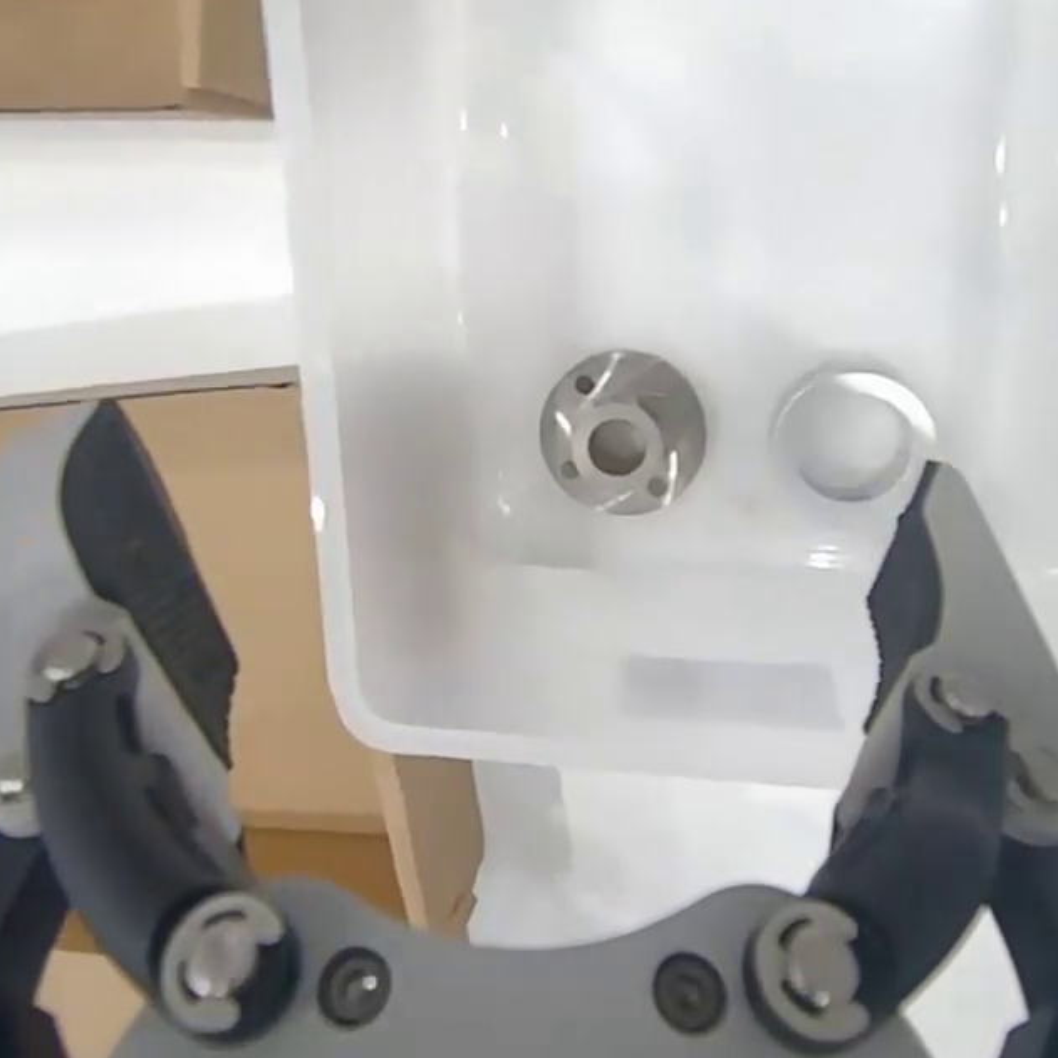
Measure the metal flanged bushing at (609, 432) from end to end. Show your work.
Real size ≈ 5.3 cm
Endpoints: (540, 432), (705, 432)
Size in the image = 705 - 540 = 165 px
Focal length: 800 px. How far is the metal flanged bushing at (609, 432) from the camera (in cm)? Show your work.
Depth = focal length × real size / size in the image = 800 × 5.3 / 165 = 25.7 cm
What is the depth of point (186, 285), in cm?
29.5
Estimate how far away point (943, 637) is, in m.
0.091
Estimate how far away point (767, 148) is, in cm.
24.4
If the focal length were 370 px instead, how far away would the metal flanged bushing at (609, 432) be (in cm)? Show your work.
Depth = focal length × real size / size in the image = 370 × 5.3 / 165 = 11.9 cm
